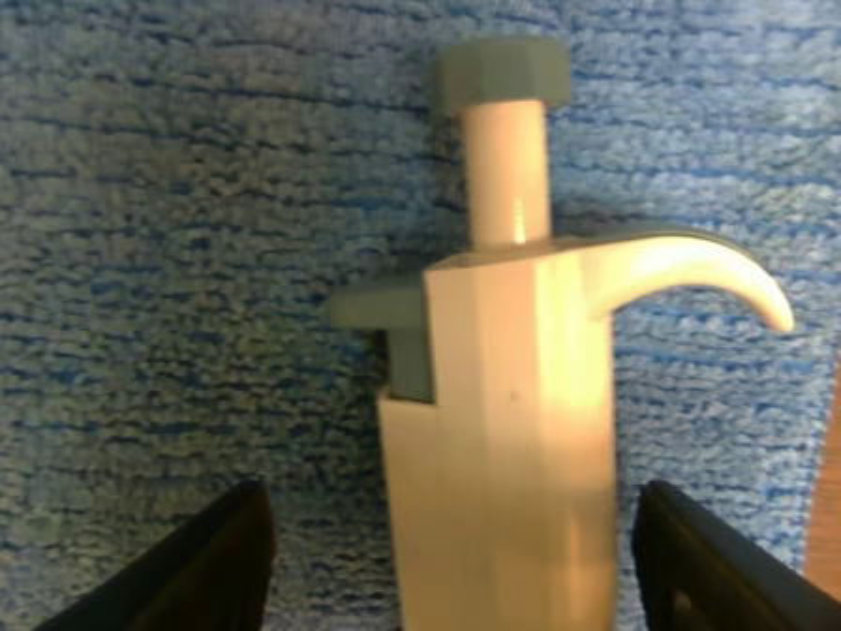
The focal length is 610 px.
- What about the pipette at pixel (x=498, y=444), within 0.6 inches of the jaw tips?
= No
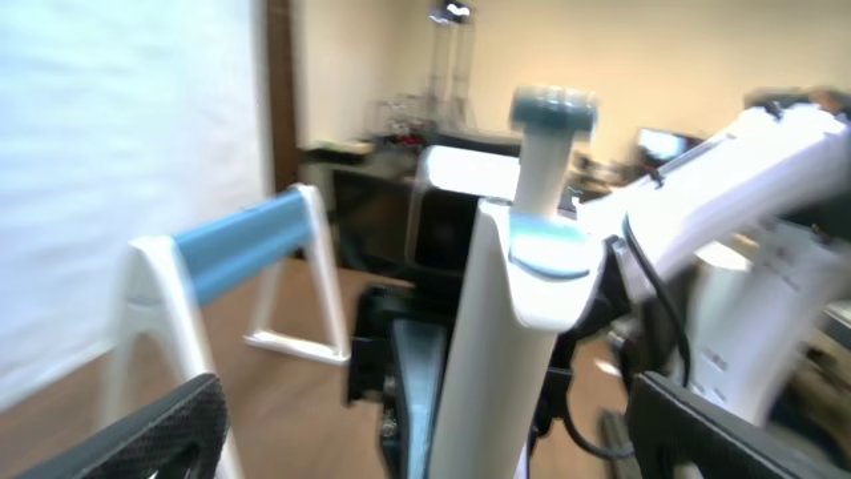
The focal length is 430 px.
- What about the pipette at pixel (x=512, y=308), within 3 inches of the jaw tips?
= Yes
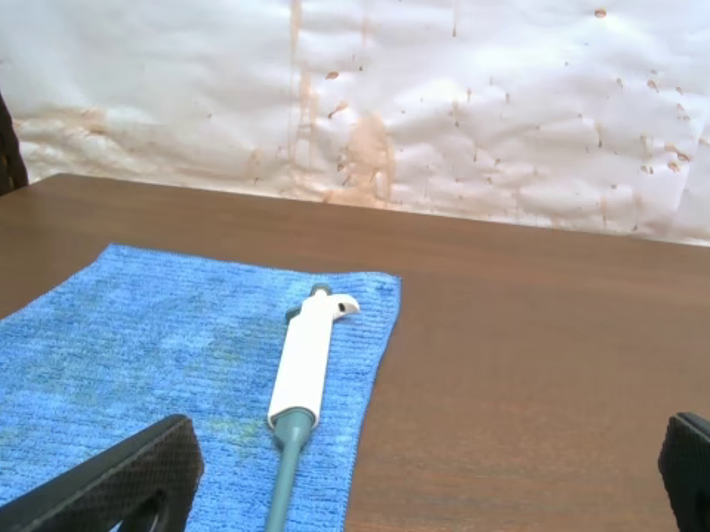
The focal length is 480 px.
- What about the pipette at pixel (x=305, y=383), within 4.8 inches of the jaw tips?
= No
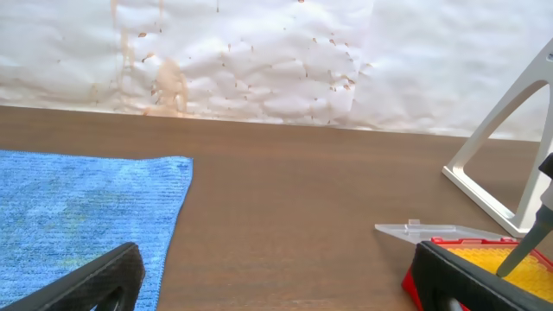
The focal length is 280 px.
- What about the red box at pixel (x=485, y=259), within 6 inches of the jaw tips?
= No
